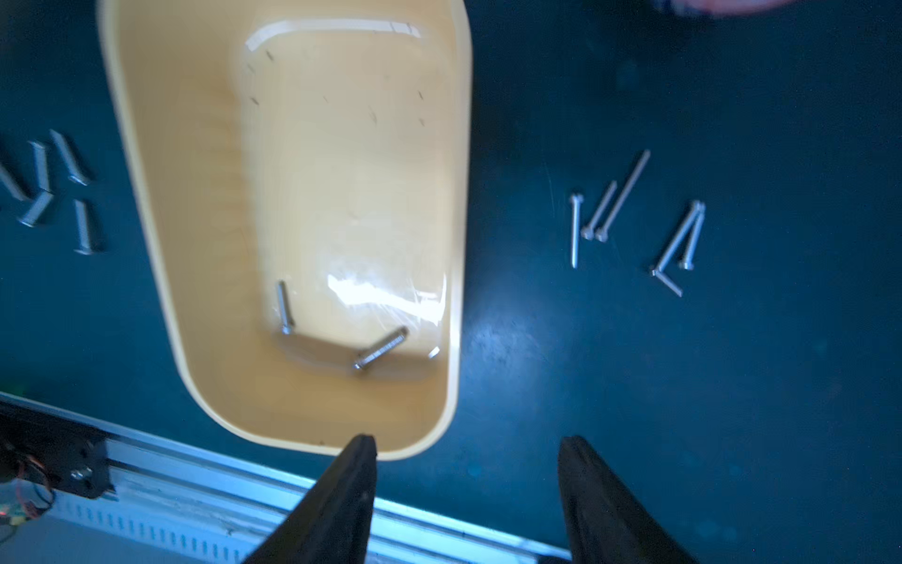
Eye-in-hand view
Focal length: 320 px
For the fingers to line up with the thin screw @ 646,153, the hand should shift 11.3 cm to the right.
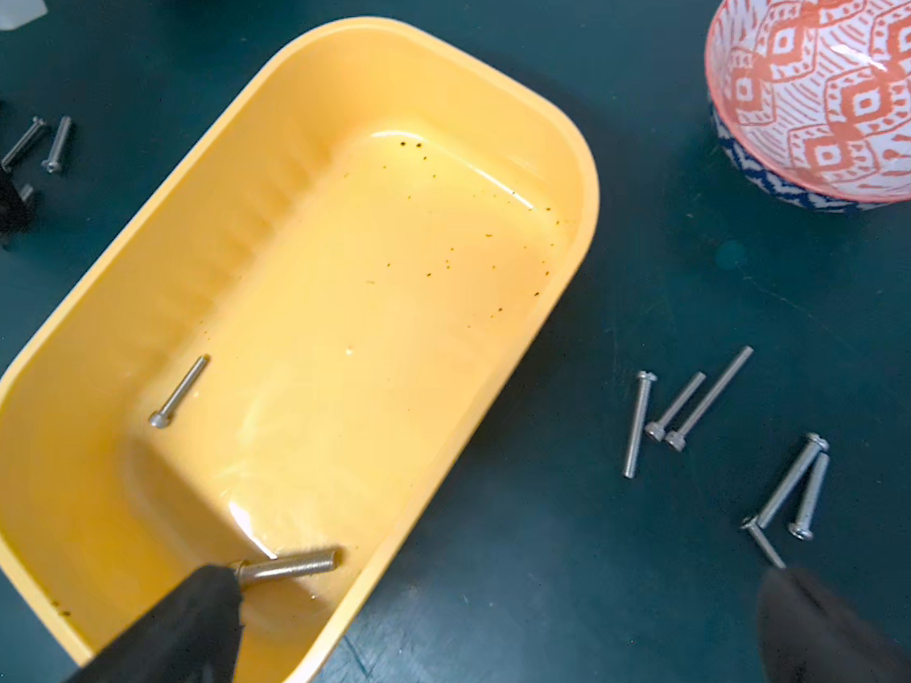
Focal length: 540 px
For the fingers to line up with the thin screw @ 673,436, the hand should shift 8.1 cm to the right.
